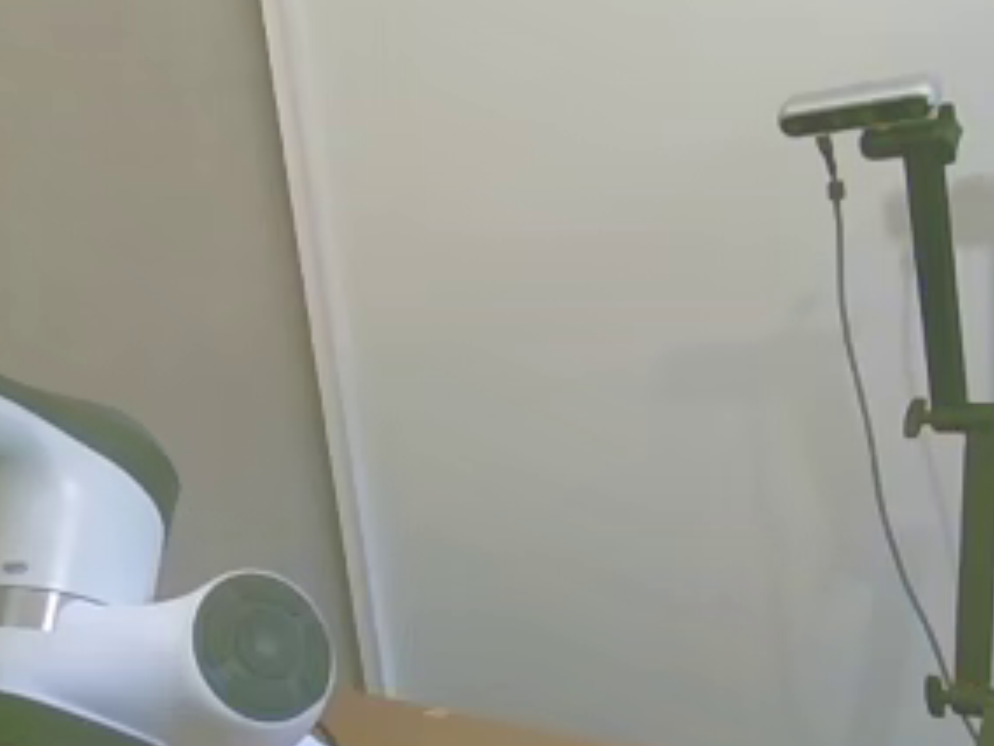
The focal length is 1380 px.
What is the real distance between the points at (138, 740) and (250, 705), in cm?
5.8
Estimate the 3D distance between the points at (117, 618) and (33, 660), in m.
0.039
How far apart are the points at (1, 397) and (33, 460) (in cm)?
3.3
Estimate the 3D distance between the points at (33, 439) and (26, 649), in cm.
9.9
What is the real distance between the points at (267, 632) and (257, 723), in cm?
4.0
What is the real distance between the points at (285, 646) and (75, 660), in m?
0.091
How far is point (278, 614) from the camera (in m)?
0.613
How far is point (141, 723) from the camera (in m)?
0.605
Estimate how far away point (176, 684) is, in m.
0.591
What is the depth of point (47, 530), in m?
0.621
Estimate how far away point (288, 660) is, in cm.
60.8
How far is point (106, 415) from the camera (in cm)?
65.3
